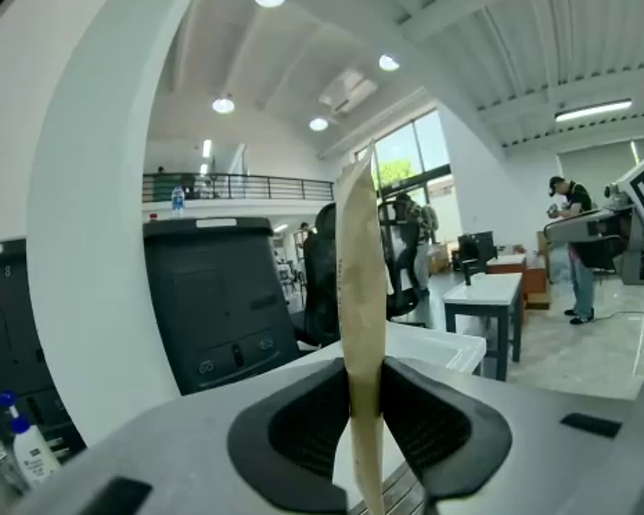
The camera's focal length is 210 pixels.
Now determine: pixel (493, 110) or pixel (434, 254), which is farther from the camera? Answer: pixel (434, 254)
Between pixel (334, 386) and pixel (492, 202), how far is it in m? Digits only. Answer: 5.11
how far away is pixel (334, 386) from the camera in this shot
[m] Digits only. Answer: 0.09
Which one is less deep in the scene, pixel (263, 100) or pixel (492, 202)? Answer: pixel (492, 202)
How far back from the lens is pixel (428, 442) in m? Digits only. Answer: 0.06
